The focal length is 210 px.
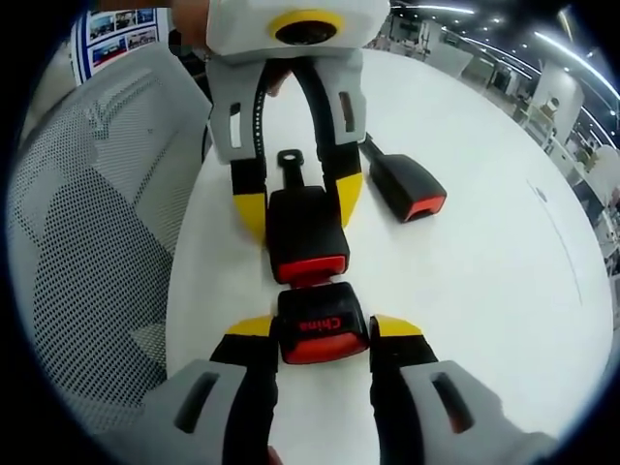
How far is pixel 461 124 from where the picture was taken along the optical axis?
0.302 metres

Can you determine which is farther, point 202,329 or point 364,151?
point 364,151

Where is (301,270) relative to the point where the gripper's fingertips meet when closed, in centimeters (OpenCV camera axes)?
(-1.3, -3.7, 0.3)

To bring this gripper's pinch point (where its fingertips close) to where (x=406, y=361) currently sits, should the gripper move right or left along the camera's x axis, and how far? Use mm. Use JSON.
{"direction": "right", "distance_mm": 31}

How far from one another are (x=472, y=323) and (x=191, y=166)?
0.335m

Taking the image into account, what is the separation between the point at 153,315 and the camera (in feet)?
0.382

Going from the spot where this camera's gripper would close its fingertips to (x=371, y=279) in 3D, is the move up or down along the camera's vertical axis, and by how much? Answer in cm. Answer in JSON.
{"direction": "up", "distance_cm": 2.6}

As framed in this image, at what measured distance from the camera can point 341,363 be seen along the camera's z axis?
114 millimetres

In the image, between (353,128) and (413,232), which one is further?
(413,232)

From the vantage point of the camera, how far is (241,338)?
0.079 m

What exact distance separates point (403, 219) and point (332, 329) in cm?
11.3

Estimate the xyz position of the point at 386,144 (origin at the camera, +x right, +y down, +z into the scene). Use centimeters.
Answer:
(9.0, -11.2, 23.6)

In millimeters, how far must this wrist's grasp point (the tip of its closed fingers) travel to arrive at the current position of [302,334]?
24

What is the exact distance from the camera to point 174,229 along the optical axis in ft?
0.550

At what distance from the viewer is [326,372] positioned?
0.361ft

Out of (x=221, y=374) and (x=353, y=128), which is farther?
(x=353, y=128)

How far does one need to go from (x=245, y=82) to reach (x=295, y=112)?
215mm

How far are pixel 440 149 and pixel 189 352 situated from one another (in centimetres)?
36.8

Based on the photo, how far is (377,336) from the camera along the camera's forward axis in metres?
0.085

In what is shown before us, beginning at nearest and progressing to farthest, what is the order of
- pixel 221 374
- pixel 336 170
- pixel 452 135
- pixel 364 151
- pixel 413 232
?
pixel 221 374
pixel 336 170
pixel 413 232
pixel 364 151
pixel 452 135

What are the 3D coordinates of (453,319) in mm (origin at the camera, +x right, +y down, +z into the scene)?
(113, 71, 129)

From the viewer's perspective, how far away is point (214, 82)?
0.258 ft

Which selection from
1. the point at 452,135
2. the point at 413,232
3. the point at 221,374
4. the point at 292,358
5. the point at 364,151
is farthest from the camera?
the point at 452,135

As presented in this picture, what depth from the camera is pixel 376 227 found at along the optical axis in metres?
0.175

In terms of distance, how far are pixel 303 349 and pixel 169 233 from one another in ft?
0.523

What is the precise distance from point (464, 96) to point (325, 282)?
2.512 ft

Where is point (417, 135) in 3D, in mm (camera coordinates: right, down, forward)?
(151, -145, 256)
